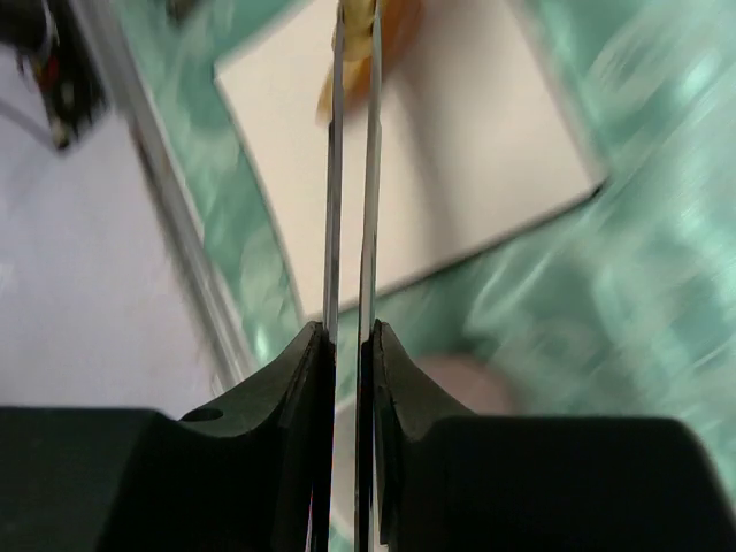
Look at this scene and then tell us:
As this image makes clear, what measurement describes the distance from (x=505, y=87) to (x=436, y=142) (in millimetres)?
49

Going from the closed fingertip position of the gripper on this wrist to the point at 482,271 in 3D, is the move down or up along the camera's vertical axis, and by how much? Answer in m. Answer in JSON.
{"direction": "up", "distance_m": 0.023}

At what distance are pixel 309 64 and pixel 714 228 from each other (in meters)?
0.271

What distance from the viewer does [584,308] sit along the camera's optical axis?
0.839 feet

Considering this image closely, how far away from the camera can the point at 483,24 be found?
0.855 ft

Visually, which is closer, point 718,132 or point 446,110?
point 718,132

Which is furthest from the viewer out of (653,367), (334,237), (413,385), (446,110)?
(334,237)

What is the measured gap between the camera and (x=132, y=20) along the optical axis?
16.62 inches

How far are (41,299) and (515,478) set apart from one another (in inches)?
26.31

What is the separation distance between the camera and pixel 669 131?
0.228m

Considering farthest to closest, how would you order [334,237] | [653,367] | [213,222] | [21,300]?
1. [21,300]
2. [213,222]
3. [334,237]
4. [653,367]

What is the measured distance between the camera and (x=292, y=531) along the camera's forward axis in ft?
0.235

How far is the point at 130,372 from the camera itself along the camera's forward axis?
1.556ft

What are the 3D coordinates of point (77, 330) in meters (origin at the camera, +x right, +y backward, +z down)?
(-0.338, -0.518, 0.055)

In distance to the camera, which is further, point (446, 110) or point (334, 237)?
point (334, 237)

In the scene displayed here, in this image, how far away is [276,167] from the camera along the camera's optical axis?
0.345m

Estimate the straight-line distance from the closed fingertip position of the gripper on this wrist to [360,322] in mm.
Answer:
163

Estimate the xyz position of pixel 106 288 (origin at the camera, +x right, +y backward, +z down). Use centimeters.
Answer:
(-28.3, -48.3, 0.6)

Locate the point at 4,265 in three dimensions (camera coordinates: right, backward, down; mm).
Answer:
(-489, -597, -24)

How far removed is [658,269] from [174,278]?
390mm

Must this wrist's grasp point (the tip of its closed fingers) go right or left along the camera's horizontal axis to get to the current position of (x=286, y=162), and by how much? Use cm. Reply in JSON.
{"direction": "left", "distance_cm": 5.5}

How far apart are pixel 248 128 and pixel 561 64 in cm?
22.6

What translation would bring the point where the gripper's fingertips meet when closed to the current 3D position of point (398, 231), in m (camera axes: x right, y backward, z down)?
(0.026, -0.149, -0.050)

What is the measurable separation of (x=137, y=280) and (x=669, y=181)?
1.488ft

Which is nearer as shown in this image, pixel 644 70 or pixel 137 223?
pixel 644 70

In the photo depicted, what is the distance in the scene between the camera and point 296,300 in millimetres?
349

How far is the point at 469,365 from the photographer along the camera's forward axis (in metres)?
0.289
